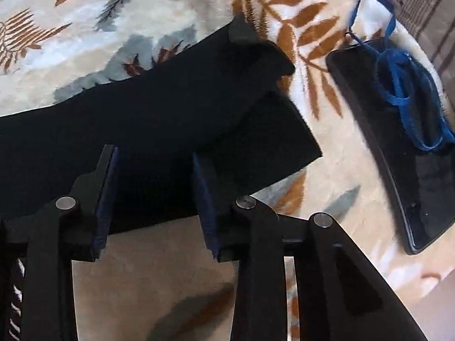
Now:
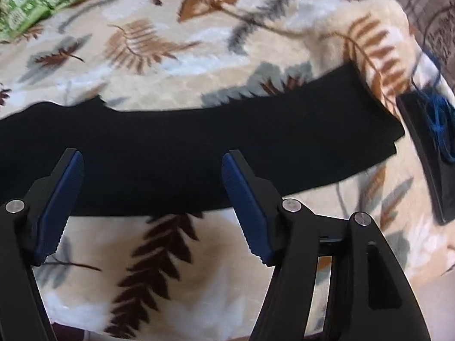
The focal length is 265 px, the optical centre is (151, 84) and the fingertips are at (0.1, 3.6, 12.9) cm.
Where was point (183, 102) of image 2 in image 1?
[36, 101]
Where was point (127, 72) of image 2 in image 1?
out of view
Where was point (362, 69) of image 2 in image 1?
[260, 23]
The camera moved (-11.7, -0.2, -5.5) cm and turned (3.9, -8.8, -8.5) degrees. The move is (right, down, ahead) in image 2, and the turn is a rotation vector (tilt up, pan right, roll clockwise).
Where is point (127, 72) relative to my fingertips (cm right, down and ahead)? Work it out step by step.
Same point in image 1: out of view, so can't triangulate
Depth ≈ 39.0 cm
Right of the camera = (x - centre x) × depth / focal length = (127 - 151) × 39.0 / 265 = -3.5 cm
Down from the camera = (y - centre y) × depth / focal length = (72 - 84) × 39.0 / 265 = -1.8 cm
Offset = (right, down, depth) - fingertips = (-3.5, -1.8, 39.0) - (0.1, 3.6, 12.9) = (-3.6, -5.4, 26.1) cm
Between the fingers? no
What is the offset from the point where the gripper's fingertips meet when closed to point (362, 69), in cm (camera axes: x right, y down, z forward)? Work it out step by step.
Same point in image 1: (260, 23)
Lens distortion: too large to triangulate
Depth ≈ 21.6 cm
Right of the camera ≈ 22.5 cm
Down from the camera ≈ -1.6 cm
Offset = (right, down, depth) - fingertips = (22.5, -1.6, 21.6) - (0.1, 3.6, 12.9) = (22.4, -5.2, 8.7) cm
Between the fingers? no
